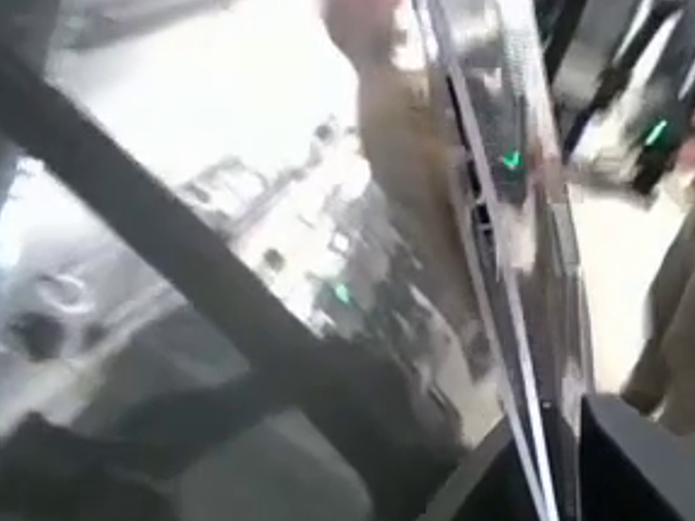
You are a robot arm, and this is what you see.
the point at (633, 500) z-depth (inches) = 3.0
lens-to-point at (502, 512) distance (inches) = 3.2
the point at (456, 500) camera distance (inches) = 2.9
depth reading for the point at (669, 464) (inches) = 3.0
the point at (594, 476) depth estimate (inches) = 3.5
